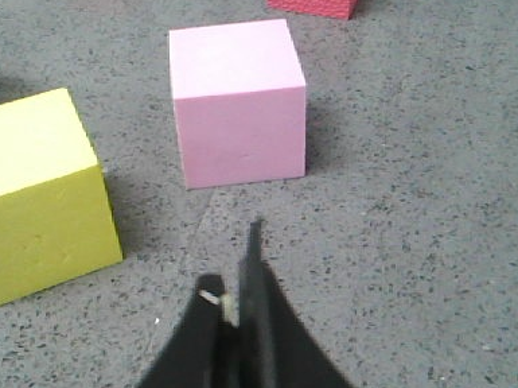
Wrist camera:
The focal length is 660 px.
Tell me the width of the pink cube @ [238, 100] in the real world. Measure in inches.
2.4 in
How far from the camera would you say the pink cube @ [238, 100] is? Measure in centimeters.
30.5 cm
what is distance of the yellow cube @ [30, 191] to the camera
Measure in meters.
0.263 m
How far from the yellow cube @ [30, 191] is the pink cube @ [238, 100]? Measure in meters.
0.101 m
